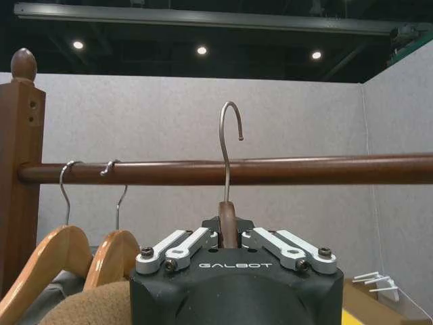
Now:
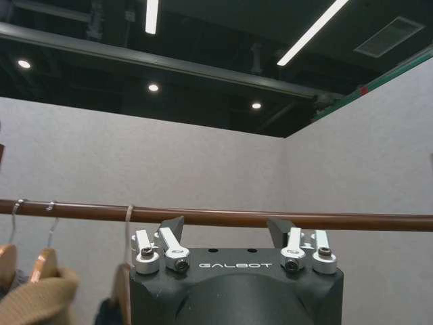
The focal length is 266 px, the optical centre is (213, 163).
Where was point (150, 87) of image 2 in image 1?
[198, 50]
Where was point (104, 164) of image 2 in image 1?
[163, 132]
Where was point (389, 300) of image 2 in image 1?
out of view
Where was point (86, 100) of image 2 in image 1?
[138, 73]
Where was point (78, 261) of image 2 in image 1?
[149, 230]
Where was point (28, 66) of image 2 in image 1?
[81, 46]
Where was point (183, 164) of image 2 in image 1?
[245, 125]
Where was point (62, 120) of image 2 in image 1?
[117, 91]
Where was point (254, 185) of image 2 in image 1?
[327, 142]
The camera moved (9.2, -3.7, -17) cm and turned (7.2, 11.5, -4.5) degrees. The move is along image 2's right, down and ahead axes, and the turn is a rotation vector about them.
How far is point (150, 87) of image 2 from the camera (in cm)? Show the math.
Same point in image 1: (198, 50)
Lens distortion: small
With the camera's turn undone = (198, 50) rotated by (-7.2, -11.5, 4.5) degrees = (153, 82)
Shift in y = 82 - 87 = -5 px, too small to triangulate
Estimated depth: about 517.1 cm
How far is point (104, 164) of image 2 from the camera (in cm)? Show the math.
Same point in image 1: (163, 132)
Lens distortion: small
With the camera's turn undone = (163, 132) rotated by (-7.2, -11.5, 4.5) degrees = (107, 159)
Shift in y = 159 - 164 = -5 px, too small to triangulate
Estimated depth: about 195.5 cm
